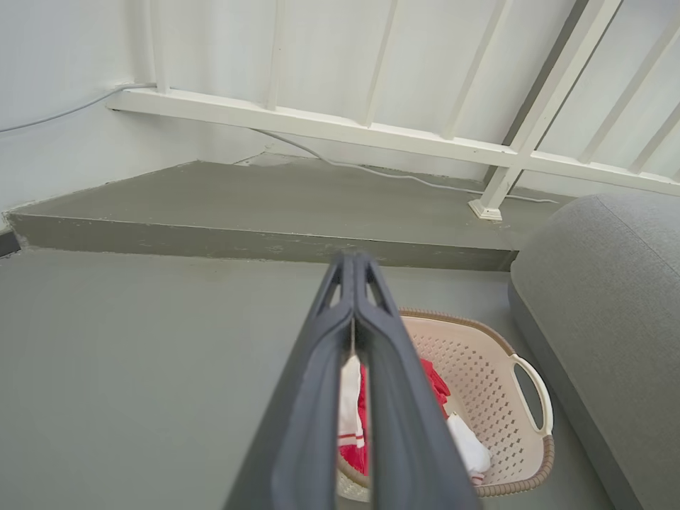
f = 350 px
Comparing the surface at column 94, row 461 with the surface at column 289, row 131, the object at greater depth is the surface at column 289, row 131.
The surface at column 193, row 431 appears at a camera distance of 18.5 inches.
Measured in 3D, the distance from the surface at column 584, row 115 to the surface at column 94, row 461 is 53.4 inches.
